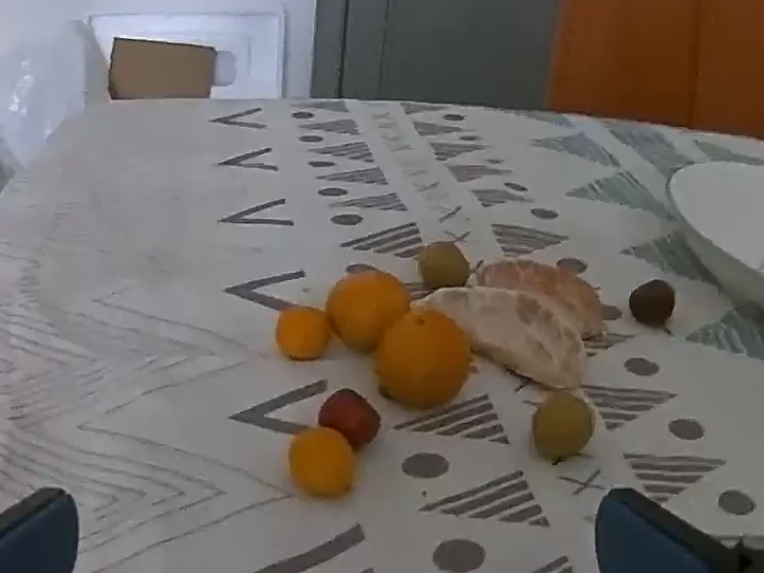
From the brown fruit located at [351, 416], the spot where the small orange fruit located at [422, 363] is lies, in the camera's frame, 2.9 centimeters to the right, 1.9 centimeters up and 1.9 centimeters forward.
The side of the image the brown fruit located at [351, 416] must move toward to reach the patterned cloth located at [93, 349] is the left.
